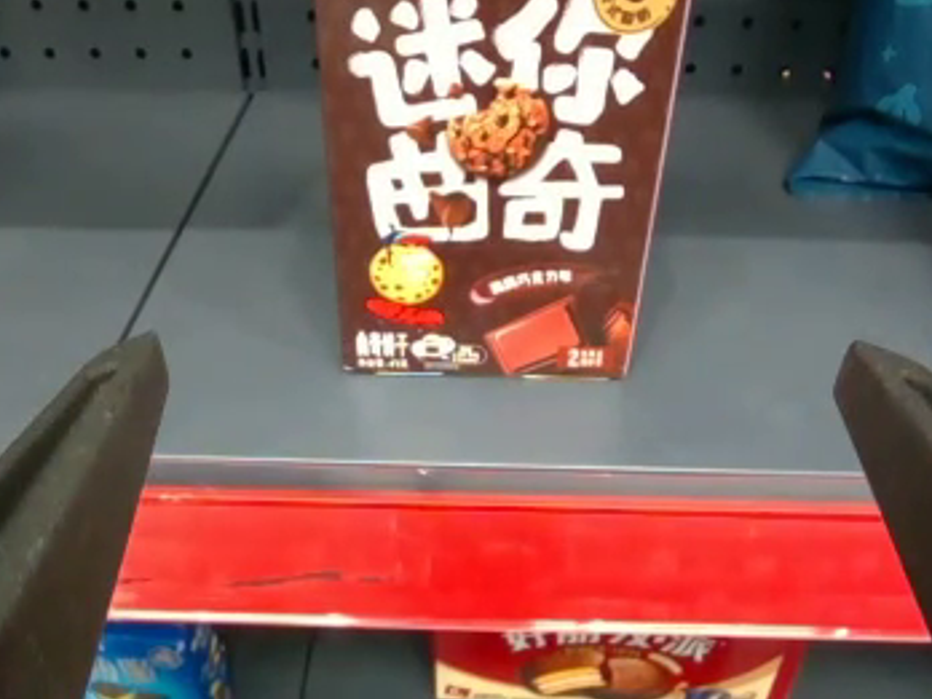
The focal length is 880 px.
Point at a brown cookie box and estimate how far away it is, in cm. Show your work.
Position in the image: (499, 140)
Endpoints: (328, 144), (665, 144)
Span in the image = 665 − 328 = 337 px
Real span ≈ 9.6 cm
Depth = focal length × real span / span in the image = 880 × 9.6 / 337 = 25.1 cm
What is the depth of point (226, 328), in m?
0.31
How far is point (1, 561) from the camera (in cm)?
8.3
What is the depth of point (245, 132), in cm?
44.0
